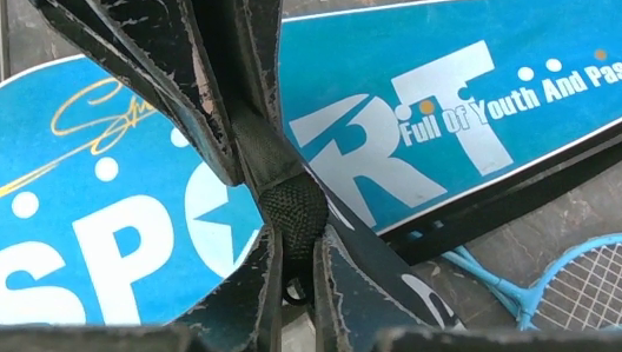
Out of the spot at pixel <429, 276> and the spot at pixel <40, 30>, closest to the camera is the spot at pixel <429, 276>.
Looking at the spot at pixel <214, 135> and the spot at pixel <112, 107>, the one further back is the spot at pixel <112, 107>.
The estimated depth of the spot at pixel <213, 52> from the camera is 15 centimetres.
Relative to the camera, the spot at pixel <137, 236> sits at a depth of 40 centimetres.
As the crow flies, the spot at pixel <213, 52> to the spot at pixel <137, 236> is 29 centimetres.
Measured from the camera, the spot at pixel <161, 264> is 39 centimetres away.
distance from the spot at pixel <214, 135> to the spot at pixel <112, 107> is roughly 30 centimetres
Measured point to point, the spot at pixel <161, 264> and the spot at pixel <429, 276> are 21 centimetres apart.
